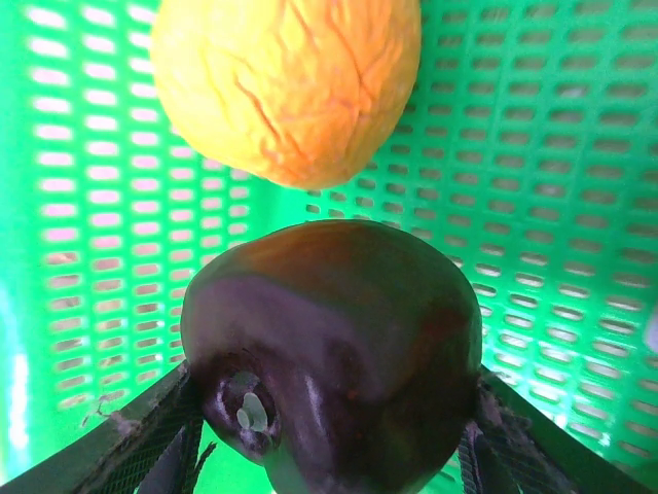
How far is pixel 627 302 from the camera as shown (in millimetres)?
107

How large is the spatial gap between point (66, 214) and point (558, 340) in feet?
0.490

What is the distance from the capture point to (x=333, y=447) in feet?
0.206

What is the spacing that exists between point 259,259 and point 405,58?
0.198 feet

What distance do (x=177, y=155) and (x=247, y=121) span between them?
2.16 inches

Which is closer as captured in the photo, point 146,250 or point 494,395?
point 494,395

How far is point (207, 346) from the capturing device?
3.17 inches

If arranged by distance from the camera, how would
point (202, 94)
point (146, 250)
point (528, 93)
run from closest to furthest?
point (202, 94)
point (528, 93)
point (146, 250)

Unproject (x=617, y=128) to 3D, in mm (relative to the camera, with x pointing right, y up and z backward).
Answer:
(74, 30, -102)

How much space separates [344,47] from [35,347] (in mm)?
124

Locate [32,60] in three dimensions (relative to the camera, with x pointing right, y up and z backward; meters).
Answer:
(-0.077, 0.048, -0.106)

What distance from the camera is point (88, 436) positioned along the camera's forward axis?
0.062m

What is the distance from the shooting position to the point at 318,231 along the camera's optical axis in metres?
0.084

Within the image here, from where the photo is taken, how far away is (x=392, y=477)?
0.226ft

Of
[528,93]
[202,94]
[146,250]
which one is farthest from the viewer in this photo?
[146,250]

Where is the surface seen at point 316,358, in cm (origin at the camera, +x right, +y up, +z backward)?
(-0.2, -1.8, -6.5)

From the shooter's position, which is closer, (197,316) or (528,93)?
(197,316)

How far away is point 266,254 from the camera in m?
0.079

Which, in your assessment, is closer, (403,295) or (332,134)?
(403,295)

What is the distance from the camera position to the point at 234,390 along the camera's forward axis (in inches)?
3.09

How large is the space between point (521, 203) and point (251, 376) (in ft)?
0.296

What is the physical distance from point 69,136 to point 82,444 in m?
0.090

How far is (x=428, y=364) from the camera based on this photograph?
0.070 metres
